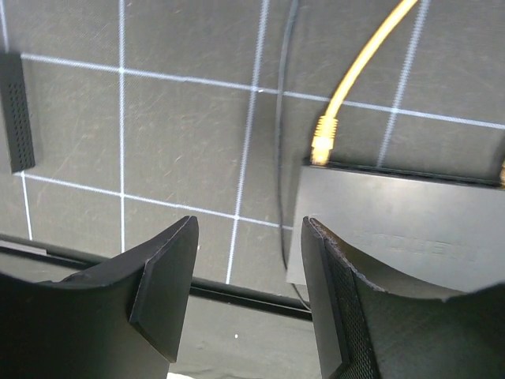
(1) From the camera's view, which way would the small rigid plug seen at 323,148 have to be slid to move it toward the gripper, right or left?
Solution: left
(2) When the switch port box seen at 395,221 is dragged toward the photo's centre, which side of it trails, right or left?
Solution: right
